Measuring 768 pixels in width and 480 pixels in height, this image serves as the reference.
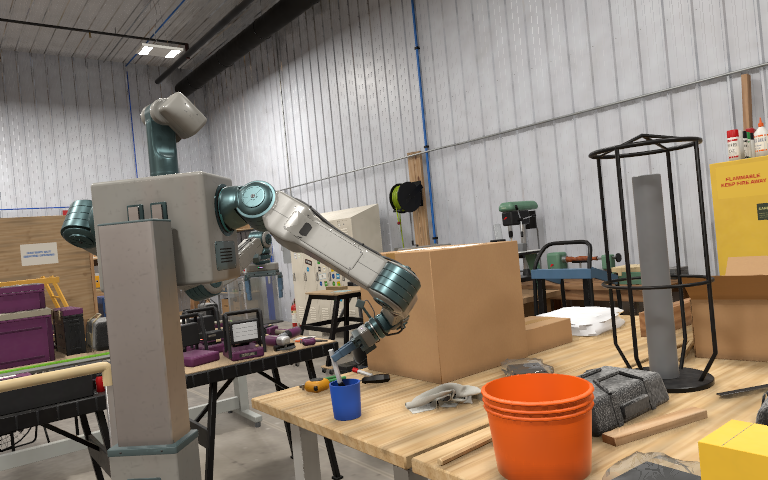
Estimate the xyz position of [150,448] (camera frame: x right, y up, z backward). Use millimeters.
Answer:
(-510, -456, -1259)

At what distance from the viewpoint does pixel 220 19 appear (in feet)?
32.344

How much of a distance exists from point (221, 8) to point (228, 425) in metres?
7.355

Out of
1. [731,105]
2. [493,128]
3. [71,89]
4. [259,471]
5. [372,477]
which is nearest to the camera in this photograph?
[372,477]

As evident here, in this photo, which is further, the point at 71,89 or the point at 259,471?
the point at 71,89

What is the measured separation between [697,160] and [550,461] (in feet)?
3.236

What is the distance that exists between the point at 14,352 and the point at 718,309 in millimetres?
3725

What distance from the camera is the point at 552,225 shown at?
19.014 ft

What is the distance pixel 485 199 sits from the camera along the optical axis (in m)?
6.465

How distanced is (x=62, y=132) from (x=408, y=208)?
7480 mm

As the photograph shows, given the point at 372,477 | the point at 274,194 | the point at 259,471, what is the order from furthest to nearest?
the point at 259,471, the point at 372,477, the point at 274,194

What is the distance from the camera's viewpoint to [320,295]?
627.2cm

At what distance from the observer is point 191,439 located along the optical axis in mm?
1322

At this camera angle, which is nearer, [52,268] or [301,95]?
[52,268]

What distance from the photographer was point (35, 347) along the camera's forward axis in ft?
11.647

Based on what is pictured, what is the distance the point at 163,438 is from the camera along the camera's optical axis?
1.272 meters

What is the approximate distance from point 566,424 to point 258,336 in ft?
6.954

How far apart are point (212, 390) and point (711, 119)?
4.196 metres

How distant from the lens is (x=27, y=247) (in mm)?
7548

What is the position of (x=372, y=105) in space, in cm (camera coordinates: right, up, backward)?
(-15.9, 185.6, -794.4)

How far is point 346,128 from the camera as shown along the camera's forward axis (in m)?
8.472

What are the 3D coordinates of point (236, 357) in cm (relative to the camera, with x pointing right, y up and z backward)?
(-74.0, -59.0, -288.9)

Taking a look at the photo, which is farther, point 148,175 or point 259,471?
point 148,175
